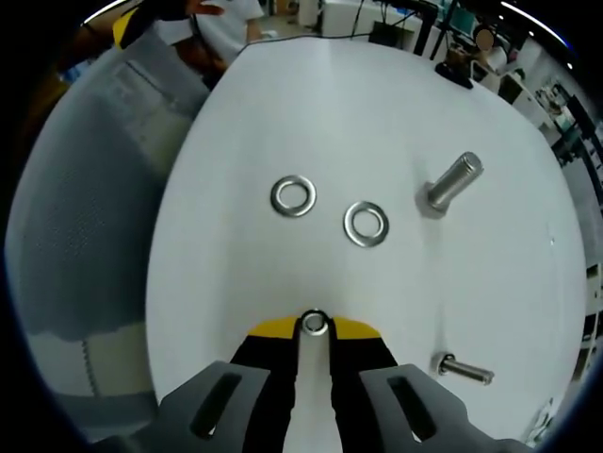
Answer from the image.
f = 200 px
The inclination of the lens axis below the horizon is 70 degrees.
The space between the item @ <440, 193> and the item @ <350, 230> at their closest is 0.04 meters.
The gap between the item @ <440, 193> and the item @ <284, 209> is 0.09 meters.
